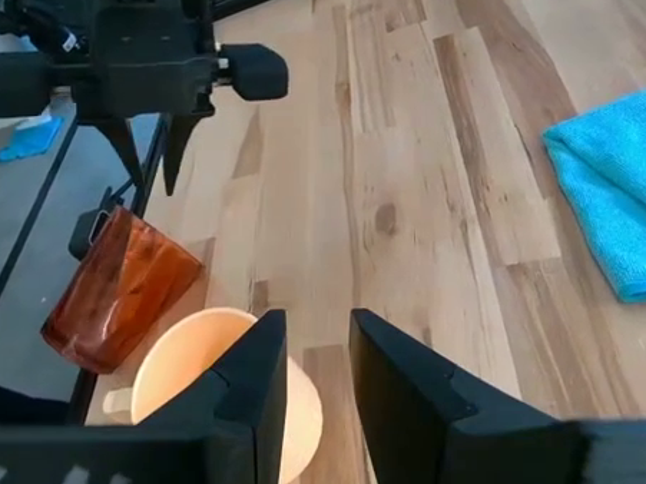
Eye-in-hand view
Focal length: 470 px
Operator: If the mug were knocked straight sideways toward the farther of the photo's left and right edges, which edge would it head for, left or right?
Robot: Right.
Operator: Sweeping sideways from the photo's centre, which direction gets you to the edge without ever passing the mug, right or left?
Robot: Right.
